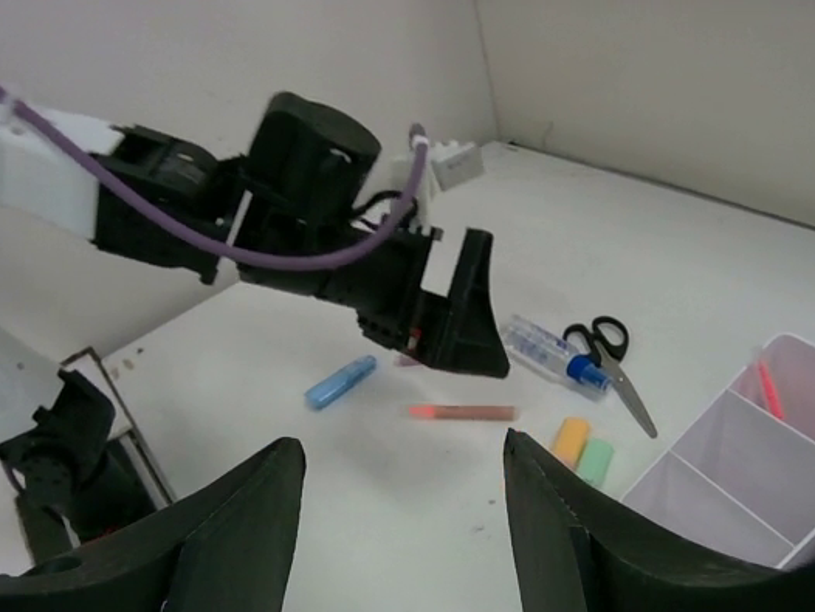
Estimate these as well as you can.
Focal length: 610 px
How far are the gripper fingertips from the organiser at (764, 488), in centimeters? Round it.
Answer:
35 centimeters.
